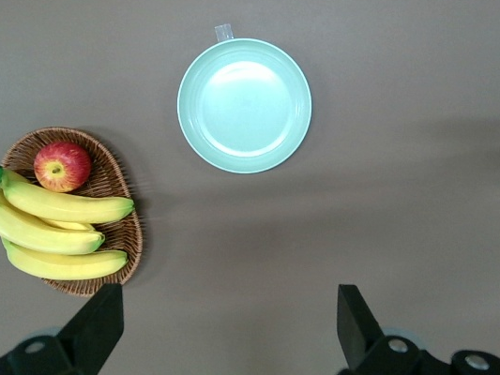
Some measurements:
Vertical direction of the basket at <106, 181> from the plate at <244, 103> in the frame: down
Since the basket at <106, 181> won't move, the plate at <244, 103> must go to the left in the image to meet it.
